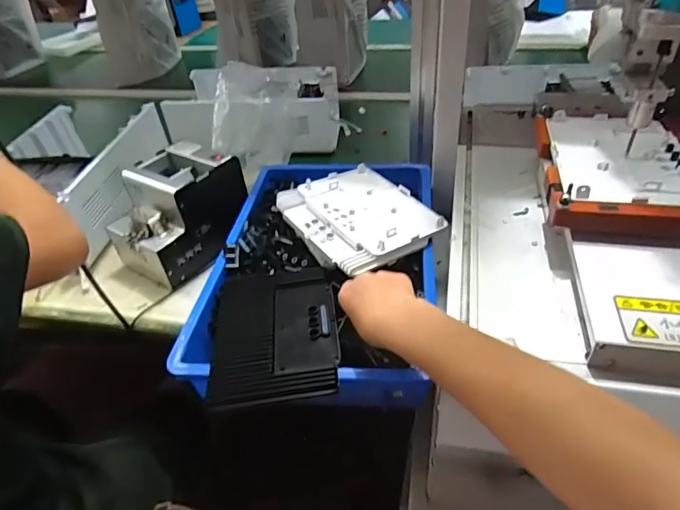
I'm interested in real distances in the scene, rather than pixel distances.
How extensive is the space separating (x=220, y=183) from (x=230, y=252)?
0.136 meters

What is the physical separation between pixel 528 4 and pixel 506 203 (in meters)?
1.307

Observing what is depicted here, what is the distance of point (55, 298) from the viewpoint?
717 millimetres

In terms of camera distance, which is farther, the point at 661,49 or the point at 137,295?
the point at 137,295

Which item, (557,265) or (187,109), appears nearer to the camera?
(557,265)

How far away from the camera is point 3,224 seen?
1.538 ft

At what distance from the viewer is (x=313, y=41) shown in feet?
4.200

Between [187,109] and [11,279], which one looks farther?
[187,109]

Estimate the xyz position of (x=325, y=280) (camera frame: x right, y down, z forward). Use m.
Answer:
(-0.018, 0.031, 0.568)

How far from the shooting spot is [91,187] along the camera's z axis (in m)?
0.738

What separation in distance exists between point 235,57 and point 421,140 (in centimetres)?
74.9

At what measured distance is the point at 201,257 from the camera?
71.6cm

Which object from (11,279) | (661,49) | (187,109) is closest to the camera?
(661,49)

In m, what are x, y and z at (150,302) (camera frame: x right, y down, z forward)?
(-0.275, 0.069, 0.687)

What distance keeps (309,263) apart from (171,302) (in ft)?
0.741

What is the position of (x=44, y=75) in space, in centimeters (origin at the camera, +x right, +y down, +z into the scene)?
(-105.0, -64.0, 169.4)

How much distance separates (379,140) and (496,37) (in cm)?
42.9

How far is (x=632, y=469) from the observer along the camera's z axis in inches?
8.97

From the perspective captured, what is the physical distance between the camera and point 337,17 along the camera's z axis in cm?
115.7

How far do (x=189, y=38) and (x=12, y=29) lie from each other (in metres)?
0.573

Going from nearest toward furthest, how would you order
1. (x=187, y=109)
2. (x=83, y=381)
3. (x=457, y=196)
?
(x=457, y=196) → (x=83, y=381) → (x=187, y=109)

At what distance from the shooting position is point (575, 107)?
66.2cm

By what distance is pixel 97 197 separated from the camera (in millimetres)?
752
